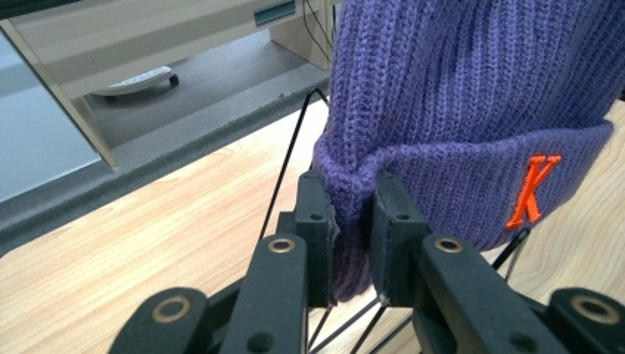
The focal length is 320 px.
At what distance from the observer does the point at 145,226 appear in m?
0.374

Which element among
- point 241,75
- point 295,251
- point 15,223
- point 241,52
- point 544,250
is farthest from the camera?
point 241,52

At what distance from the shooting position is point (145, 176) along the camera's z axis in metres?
1.303

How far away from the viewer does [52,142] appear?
3.689ft

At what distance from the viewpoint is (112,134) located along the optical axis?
1467 mm

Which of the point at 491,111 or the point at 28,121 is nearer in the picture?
the point at 491,111

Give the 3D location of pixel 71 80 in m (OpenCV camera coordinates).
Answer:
(-0.823, -0.330, 1.081)

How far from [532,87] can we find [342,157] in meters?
0.073

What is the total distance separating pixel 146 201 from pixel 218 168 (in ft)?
0.319

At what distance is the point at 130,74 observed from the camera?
1.191 m

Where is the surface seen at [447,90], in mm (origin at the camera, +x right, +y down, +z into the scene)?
(42, -27, 99)

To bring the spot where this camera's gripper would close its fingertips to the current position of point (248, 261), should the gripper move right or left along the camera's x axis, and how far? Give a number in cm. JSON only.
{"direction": "left", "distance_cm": 7.7}

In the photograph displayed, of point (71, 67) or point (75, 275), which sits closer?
point (75, 275)

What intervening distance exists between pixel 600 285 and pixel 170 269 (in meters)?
0.415

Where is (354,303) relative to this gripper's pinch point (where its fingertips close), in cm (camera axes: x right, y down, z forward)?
(2.9, 10.9, 18.1)

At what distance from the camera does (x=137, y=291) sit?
319mm

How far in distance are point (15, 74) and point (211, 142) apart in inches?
25.59

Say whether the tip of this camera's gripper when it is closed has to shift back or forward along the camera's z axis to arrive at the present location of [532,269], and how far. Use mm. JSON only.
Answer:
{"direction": "forward", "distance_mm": 193}

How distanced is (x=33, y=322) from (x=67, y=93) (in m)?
1.068

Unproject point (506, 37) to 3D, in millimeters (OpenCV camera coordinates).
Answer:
(61, -44, 100)

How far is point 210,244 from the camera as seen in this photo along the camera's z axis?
352 millimetres

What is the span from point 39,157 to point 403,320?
136.0 centimetres

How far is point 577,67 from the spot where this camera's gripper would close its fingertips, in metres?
0.097

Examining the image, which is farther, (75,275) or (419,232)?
(75,275)

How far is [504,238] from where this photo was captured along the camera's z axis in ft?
0.496

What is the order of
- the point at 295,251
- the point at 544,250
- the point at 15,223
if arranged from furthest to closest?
the point at 15,223 → the point at 544,250 → the point at 295,251

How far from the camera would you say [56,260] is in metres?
0.351
